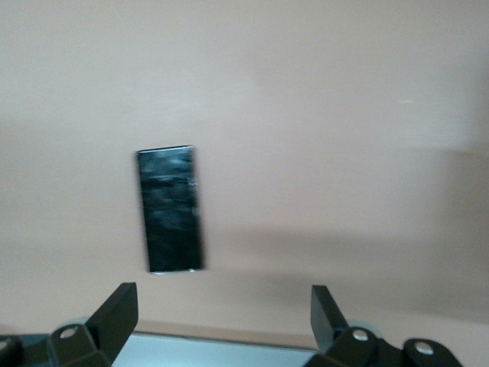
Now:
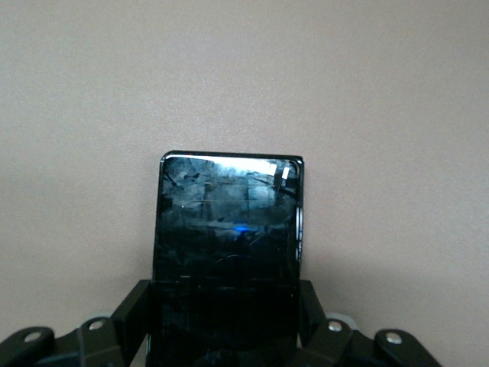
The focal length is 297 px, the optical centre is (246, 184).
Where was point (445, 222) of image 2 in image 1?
[253, 158]
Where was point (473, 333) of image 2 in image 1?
[269, 201]
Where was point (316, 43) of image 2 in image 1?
[186, 90]
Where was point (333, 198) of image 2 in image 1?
[204, 157]
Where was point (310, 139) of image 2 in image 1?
[191, 133]
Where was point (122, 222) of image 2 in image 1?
[120, 182]
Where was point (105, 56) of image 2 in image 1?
[95, 112]
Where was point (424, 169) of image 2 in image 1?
[241, 138]
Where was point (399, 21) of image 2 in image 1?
[221, 73]
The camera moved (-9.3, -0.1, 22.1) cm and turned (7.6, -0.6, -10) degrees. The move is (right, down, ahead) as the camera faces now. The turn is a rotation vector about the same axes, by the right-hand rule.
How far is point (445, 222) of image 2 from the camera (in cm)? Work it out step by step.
Match in image 1: (253, 158)
Lens distortion: small
With the camera's turn undone = (253, 158) rotated by (-7.6, 0.6, 10) degrees = (257, 199)
Shift in x = 257 - 445 = -188 px
Pixels from centre = 257 - 246 = 11 px
Depth = (focal length × move right - pixels from centre × move ahead) / shift = (297 × (-9.3) - 11 × 22.1) / (-188) = (-2762.1 - 243.1) / (-188) = -3005.2 / (-188) = 16.0 cm
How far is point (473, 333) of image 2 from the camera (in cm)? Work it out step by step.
Match in image 1: (269, 201)
Lens distortion: small
With the camera's turn undone = (269, 201) rotated by (-7.6, 0.6, 10) degrees = (266, 245)
Shift in x = 266 - 473 = -207 px
Pixels from centre = 266 - 246 = 20 px
Depth = (focal length × move right - pixels from centre × move ahead) / shift = (297 × (-9.3) - 20 × 22.1) / (-207) = (-2762.1 - 442) / (-207) = -3204.1 / (-207) = 15.5 cm
